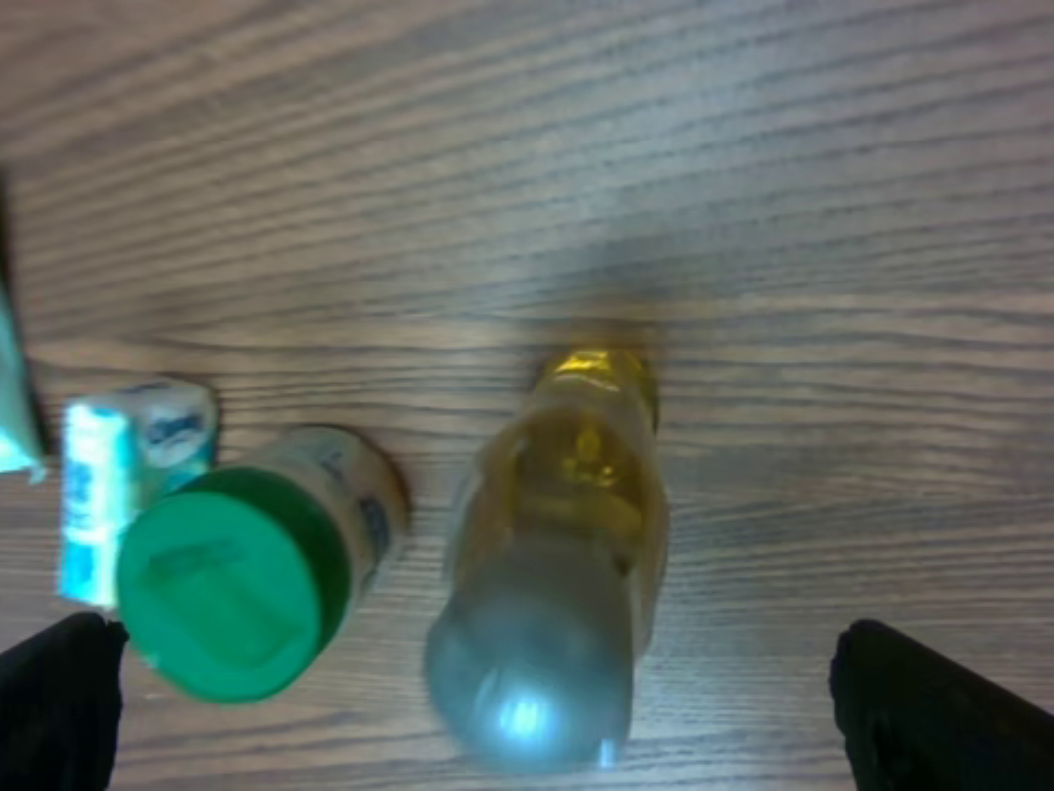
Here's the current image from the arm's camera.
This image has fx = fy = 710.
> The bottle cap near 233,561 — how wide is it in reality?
6.9 centimeters
